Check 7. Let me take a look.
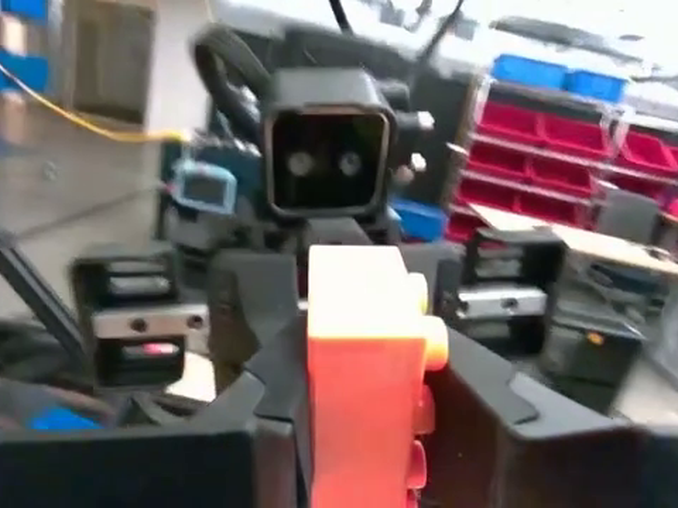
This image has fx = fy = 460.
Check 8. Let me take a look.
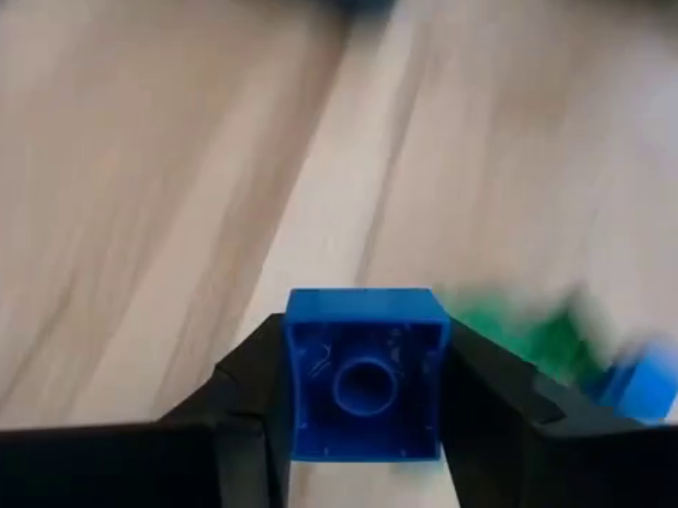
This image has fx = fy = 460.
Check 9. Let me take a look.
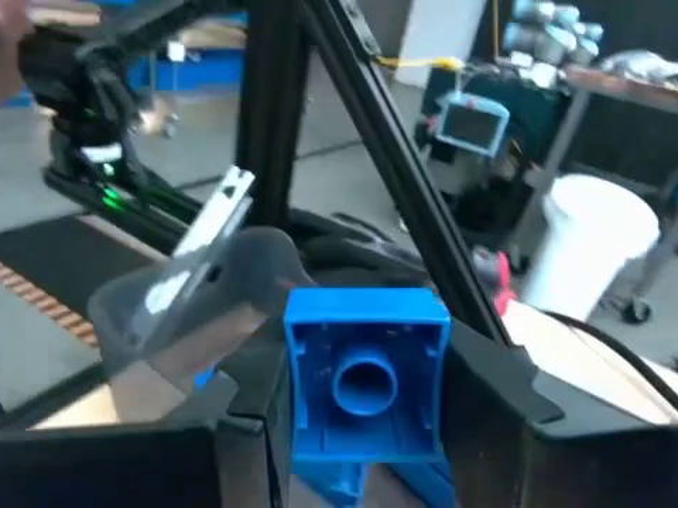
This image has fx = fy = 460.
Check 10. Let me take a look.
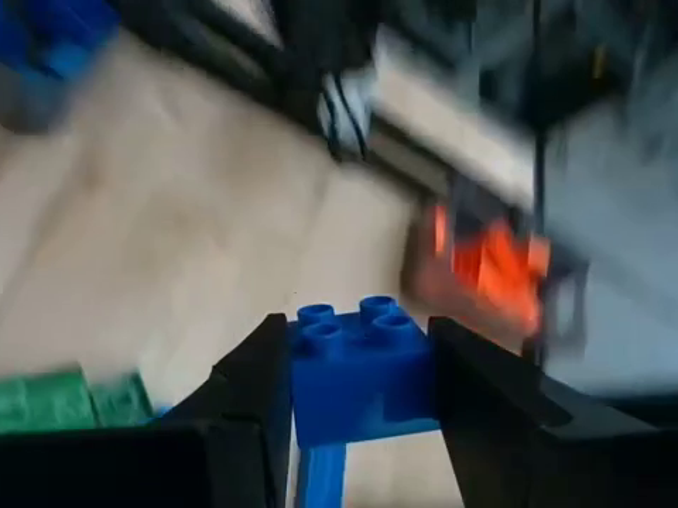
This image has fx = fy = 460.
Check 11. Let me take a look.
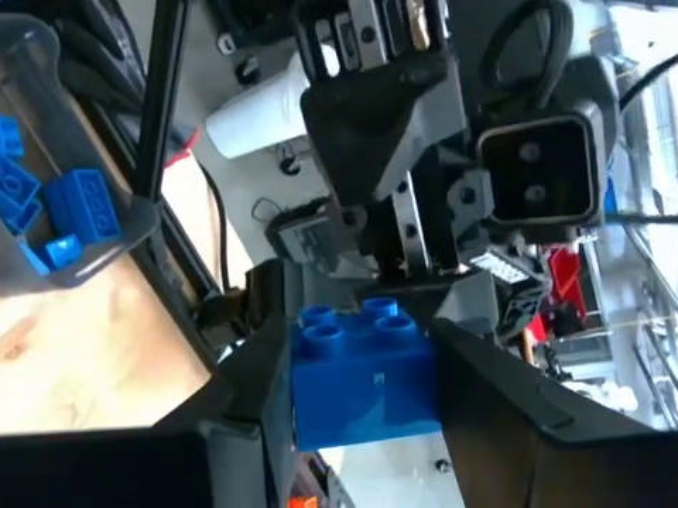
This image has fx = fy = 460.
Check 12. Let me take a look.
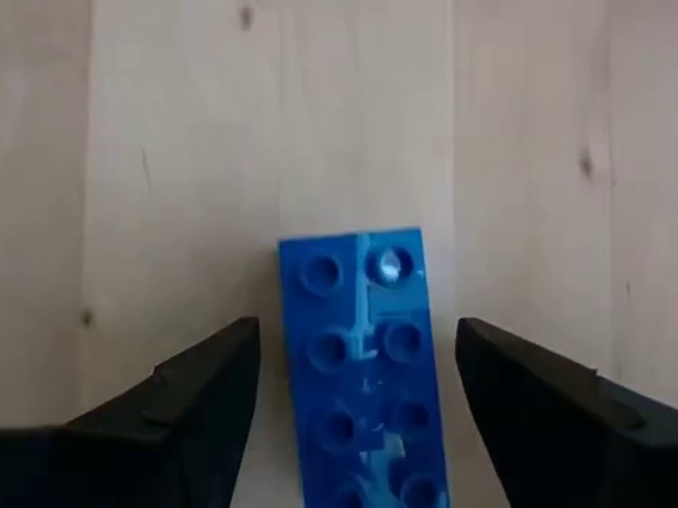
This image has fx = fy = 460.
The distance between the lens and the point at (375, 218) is 0.4 feet.
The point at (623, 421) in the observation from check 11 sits 0.2 feet from the camera.
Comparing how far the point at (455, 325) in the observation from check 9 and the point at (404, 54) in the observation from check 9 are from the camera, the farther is the point at (404, 54) in the observation from check 9.
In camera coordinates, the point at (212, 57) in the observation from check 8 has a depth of 0.8 feet.
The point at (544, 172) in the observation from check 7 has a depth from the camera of 12.3 feet.
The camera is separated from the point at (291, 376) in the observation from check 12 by 0.3 feet.
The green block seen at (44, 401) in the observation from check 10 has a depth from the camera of 0.9 feet.
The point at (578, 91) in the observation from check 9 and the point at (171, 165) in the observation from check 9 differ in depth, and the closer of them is the point at (578, 91) in the observation from check 9.
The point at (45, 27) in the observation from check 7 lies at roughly 13.3 feet from the camera.
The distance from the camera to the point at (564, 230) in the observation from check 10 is 7.9 feet.
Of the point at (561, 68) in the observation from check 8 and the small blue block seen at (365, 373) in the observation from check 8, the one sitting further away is the point at (561, 68) in the observation from check 8.
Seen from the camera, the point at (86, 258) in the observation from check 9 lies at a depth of 5.9 feet.
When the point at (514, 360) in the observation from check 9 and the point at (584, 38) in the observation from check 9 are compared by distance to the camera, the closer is the point at (514, 360) in the observation from check 9.
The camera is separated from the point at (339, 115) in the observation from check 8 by 0.8 feet.
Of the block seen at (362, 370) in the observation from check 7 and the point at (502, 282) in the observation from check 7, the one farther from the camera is the point at (502, 282) in the observation from check 7.
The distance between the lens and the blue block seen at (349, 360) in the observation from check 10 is 0.3 feet.
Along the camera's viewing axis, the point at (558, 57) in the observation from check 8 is 1.0 feet out.
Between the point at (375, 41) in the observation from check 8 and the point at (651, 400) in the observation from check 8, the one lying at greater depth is the point at (375, 41) in the observation from check 8.
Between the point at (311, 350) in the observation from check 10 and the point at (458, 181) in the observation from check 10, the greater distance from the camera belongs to the point at (458, 181) in the observation from check 10.
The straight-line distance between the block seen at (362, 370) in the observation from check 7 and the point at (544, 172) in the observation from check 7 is 13.3 feet.
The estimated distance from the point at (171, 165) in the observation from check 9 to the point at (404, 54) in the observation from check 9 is 10.2 feet.
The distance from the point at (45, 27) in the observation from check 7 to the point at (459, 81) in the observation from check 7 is 12.2 feet.
